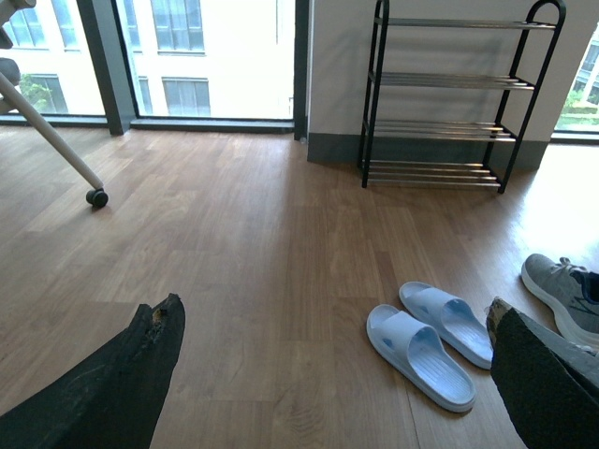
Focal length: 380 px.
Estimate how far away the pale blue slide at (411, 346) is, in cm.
64.2
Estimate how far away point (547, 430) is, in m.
0.078
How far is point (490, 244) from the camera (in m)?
0.982
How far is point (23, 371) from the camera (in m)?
0.642
